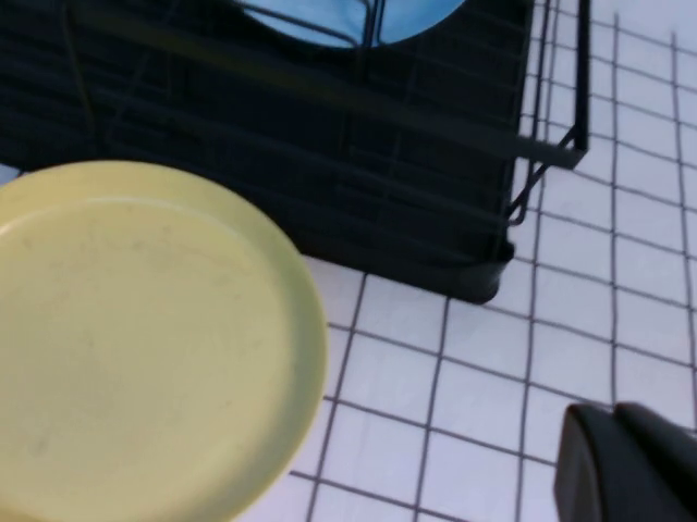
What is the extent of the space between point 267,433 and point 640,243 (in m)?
0.286

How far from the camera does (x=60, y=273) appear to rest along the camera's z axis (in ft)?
1.113

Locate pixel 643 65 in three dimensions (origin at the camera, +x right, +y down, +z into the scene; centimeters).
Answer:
(24.4, -16.4, 53.4)

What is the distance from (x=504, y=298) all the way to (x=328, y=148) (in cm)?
14.3

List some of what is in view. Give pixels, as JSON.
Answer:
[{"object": "rack", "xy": [328, 163]}]

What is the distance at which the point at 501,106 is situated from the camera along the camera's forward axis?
1.519 ft

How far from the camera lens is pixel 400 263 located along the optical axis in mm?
379

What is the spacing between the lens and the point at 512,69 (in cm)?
48.0

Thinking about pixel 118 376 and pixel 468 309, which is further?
pixel 468 309

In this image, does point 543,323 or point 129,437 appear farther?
point 543,323

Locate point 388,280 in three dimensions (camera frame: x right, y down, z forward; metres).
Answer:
(0.029, 0.007, 0.390)

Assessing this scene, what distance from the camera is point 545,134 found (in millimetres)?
479

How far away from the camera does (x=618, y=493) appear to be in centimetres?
8.4

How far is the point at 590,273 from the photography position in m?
0.426

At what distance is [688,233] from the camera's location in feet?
1.507

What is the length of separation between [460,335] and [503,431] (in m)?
0.058

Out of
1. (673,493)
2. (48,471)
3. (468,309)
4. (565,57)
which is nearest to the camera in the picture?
(673,493)

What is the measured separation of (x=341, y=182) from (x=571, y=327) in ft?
0.543
